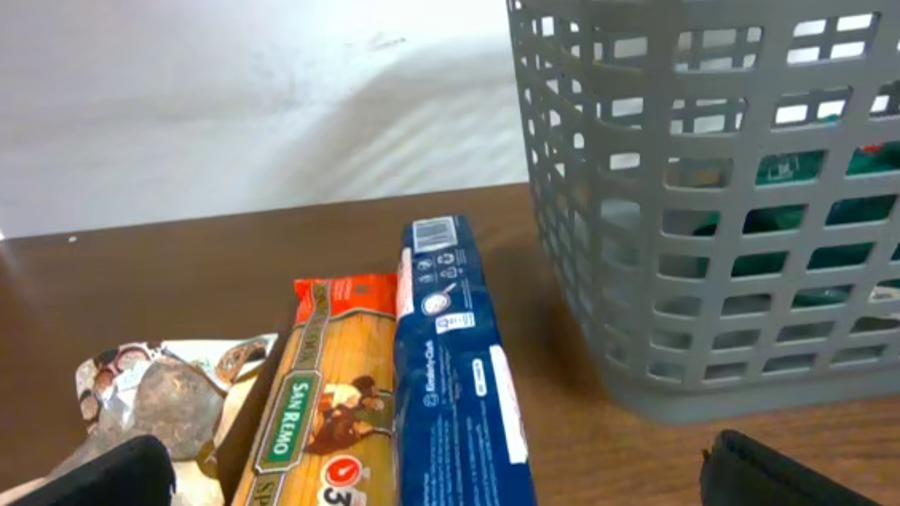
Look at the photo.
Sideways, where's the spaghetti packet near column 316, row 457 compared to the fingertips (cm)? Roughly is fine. 7 centimeters to the left, more or less.
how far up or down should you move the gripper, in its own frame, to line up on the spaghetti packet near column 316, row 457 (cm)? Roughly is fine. Move 13 centimeters down.
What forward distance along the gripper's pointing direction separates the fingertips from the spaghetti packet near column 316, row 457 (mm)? 134 millimeters more.
